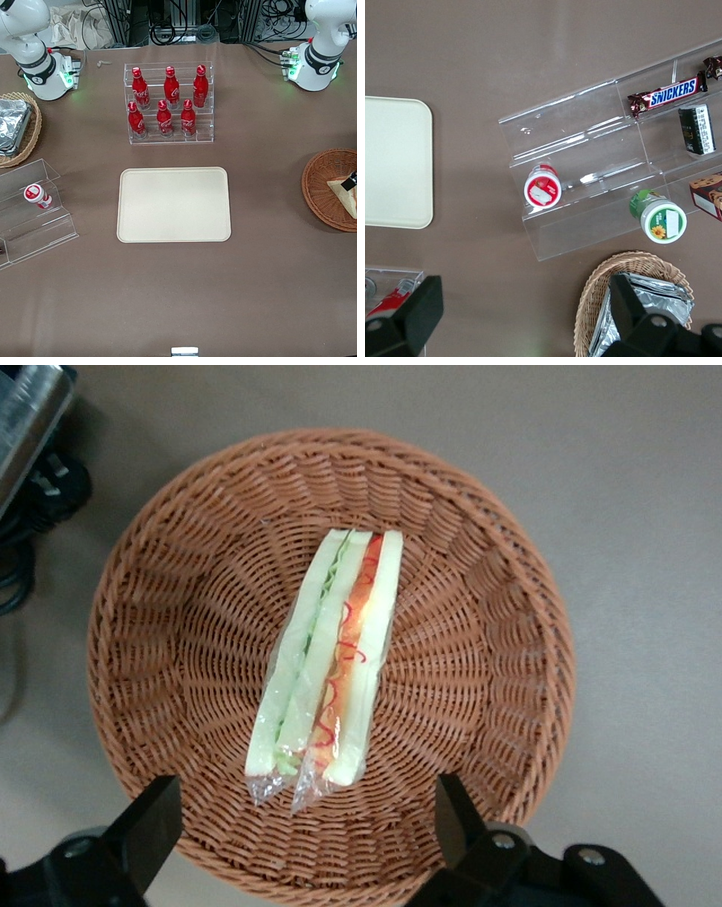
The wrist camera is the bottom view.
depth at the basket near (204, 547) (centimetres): 28.2
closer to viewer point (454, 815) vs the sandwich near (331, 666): point (454, 815)
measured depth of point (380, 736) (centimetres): 30.5
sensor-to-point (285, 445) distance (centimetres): 23.4
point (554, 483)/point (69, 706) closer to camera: point (554, 483)
